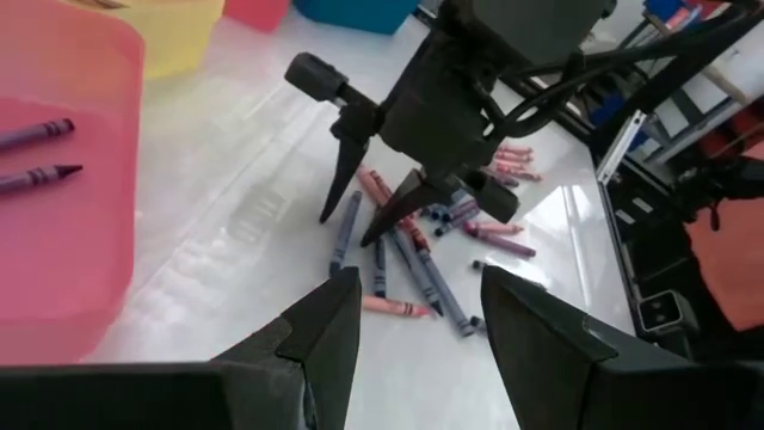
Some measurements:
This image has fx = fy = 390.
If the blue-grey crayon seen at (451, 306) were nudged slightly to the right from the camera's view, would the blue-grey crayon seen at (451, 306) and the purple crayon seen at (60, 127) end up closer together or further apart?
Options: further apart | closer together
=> further apart
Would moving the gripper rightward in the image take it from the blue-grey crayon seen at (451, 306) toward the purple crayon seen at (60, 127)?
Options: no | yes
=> no
